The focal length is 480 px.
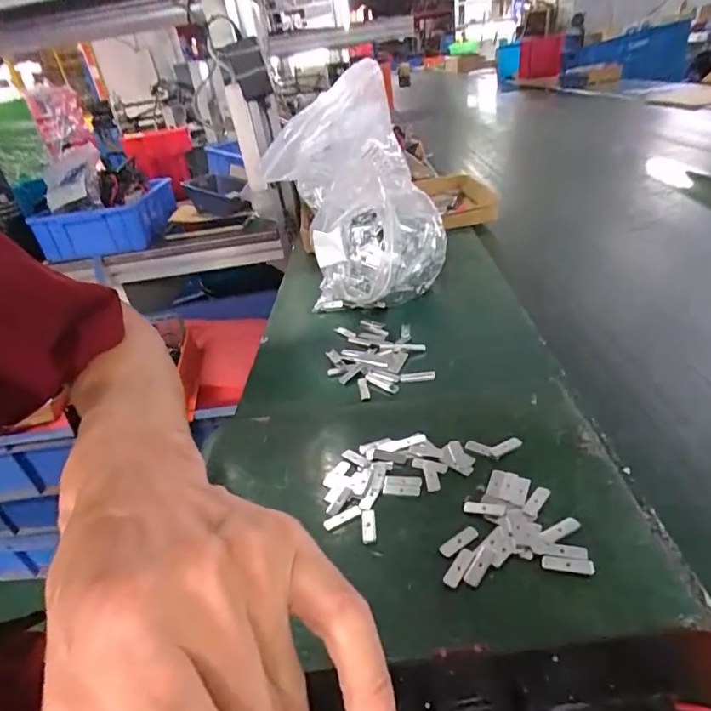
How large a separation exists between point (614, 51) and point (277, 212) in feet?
5.31

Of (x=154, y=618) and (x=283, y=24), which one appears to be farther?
(x=283, y=24)

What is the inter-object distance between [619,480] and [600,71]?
1758 millimetres

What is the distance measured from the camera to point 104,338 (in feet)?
0.98

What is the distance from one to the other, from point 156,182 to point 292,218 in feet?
1.29

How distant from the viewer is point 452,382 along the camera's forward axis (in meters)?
0.43

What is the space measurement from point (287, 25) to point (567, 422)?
2.20 meters

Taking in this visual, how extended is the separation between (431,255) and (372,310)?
0.311 feet

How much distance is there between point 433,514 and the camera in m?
0.30

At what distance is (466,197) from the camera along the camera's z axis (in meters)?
0.82

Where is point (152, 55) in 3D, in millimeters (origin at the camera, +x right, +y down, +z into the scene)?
(-839, -1240, 2002)

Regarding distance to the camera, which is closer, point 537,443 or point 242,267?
point 537,443

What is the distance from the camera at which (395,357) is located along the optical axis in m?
0.46

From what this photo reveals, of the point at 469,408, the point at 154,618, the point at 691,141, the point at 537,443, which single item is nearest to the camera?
the point at 154,618

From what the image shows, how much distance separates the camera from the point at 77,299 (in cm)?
28.9

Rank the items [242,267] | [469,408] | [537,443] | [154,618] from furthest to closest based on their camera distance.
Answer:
[242,267], [469,408], [537,443], [154,618]

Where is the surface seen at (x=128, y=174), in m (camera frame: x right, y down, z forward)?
(-0.433, -0.345, 0.925)

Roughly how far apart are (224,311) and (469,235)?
19.95 inches

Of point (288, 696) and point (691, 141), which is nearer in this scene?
point (288, 696)

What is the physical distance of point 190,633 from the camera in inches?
4.85

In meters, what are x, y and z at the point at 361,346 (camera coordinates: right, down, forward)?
(0.006, -0.009, 0.488)

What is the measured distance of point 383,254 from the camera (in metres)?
0.52

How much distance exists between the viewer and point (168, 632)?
0.12 m
